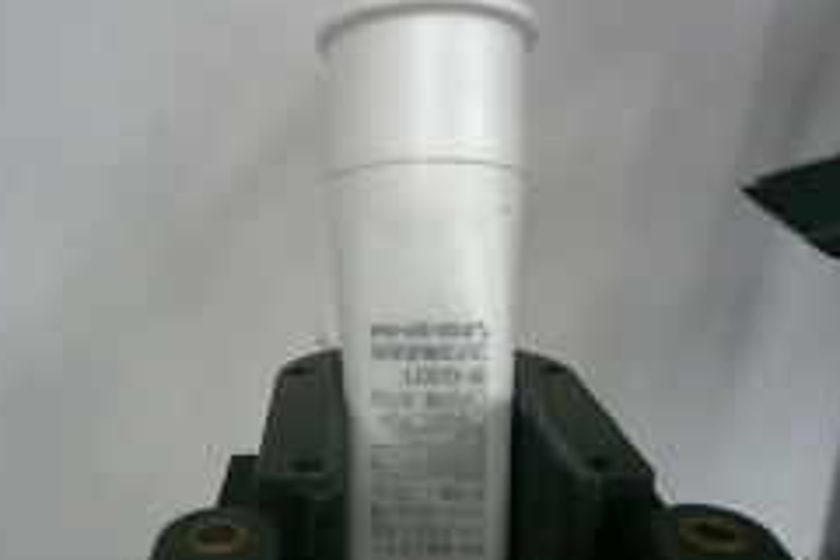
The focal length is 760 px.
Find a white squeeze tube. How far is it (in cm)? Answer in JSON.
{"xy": [425, 47], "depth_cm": 7.3}
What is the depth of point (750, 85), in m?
0.247
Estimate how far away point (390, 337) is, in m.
0.078
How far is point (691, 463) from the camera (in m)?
0.192
